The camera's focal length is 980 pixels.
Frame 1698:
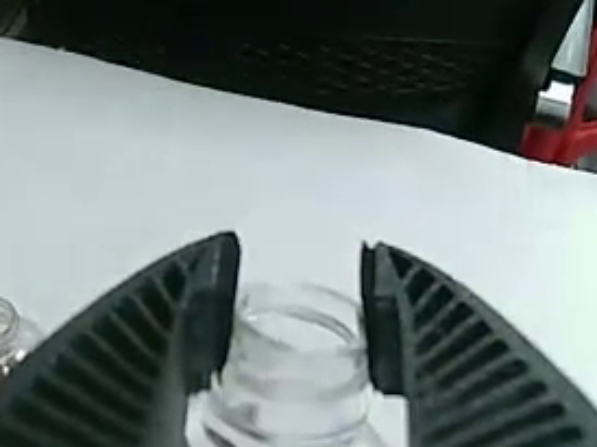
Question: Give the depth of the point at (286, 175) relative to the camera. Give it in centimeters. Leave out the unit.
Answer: 54.7

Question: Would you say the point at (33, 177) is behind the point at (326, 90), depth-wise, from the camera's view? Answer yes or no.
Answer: no

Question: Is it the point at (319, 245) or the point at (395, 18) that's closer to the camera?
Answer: point at (319, 245)

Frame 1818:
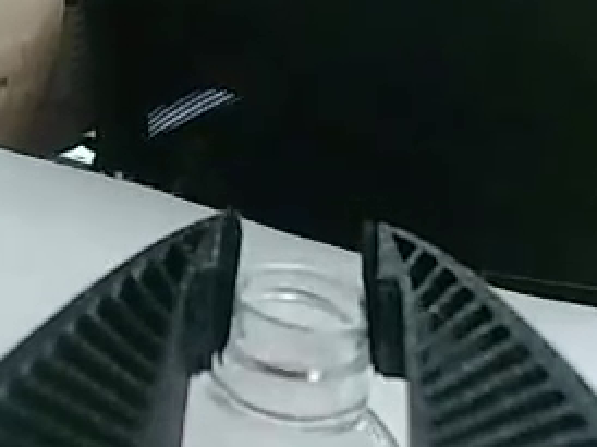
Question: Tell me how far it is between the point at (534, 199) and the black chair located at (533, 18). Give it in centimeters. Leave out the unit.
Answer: 11.1

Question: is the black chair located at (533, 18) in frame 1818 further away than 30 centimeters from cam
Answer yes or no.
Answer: yes

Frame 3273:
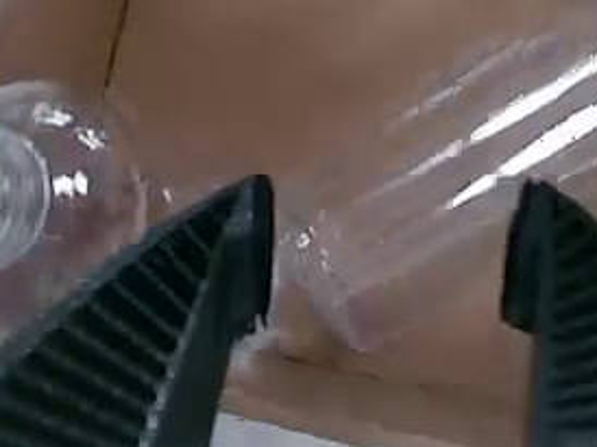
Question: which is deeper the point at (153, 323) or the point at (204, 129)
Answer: point at (204, 129)

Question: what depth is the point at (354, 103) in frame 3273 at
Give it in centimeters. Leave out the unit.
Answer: 23.9

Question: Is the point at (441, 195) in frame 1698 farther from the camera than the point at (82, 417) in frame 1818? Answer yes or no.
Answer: yes

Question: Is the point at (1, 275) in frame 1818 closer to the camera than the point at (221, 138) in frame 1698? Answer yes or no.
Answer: yes

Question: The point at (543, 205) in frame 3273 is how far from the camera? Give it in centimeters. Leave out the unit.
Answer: 12.7

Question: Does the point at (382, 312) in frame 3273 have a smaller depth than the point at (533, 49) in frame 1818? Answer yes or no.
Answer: yes

